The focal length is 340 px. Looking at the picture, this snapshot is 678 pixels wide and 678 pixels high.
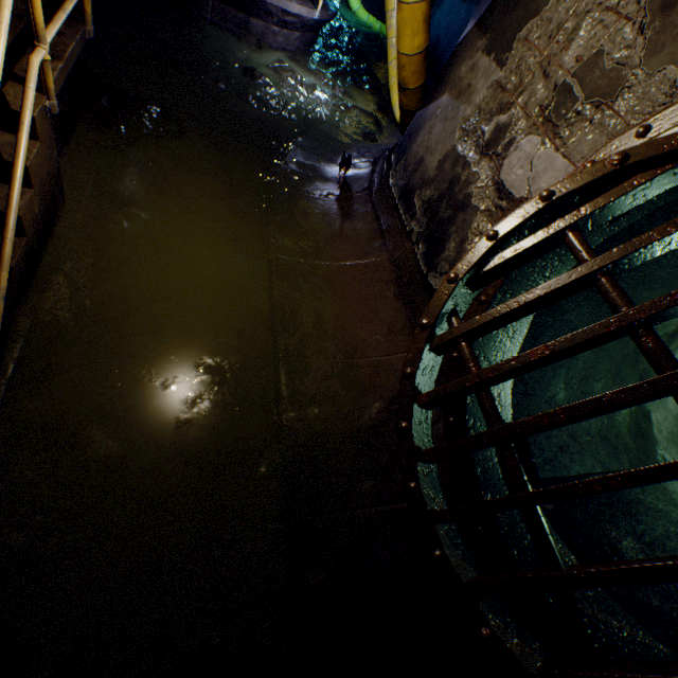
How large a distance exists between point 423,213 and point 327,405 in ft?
7.72

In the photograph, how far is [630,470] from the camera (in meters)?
1.32

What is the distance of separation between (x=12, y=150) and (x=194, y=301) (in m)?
1.42

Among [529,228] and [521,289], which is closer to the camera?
[529,228]

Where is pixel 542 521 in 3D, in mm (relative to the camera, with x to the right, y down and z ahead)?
(896, 803, 1490)

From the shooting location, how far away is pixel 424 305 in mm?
3373

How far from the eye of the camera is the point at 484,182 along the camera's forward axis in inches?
118

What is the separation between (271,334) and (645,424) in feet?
14.0

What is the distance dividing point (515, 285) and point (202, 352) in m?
2.45

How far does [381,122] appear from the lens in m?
7.13

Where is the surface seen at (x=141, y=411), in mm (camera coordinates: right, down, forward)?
(-1360, 500, 2334)

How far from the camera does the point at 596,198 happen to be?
67.2 inches

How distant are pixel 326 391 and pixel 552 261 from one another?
1.97 meters

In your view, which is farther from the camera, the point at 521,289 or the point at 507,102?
the point at 507,102

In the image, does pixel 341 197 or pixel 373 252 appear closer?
pixel 373 252

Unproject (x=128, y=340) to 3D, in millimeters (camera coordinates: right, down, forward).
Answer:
(-1582, 12, 2551)

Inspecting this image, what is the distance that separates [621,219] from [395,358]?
6.21 feet

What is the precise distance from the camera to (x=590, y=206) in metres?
1.71

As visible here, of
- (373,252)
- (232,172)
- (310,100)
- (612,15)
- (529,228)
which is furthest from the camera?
(310,100)

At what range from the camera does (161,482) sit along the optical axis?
2170 millimetres

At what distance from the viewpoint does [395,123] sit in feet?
23.7

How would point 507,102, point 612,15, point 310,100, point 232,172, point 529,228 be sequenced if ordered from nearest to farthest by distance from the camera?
point 529,228 < point 612,15 < point 507,102 < point 232,172 < point 310,100

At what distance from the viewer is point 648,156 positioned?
1570 millimetres
